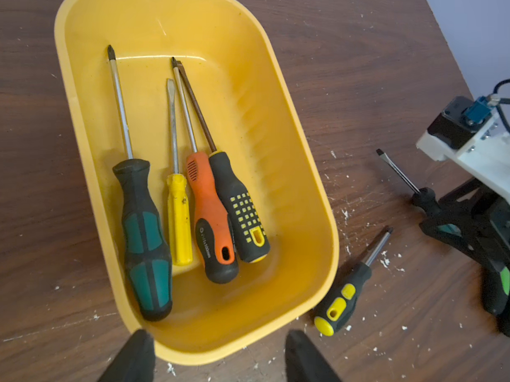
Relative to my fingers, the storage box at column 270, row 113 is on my right.
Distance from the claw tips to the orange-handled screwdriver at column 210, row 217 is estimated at twelve centimetres.
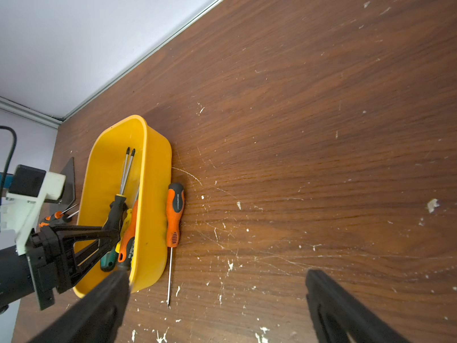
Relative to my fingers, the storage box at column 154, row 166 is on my left.
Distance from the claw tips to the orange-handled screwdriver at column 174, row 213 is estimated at eighteen centimetres.
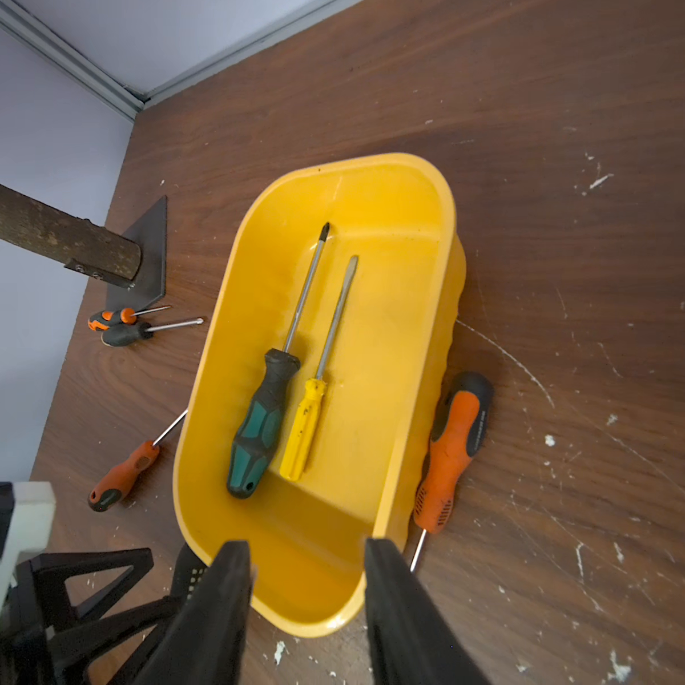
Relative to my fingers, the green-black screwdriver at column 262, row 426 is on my left.
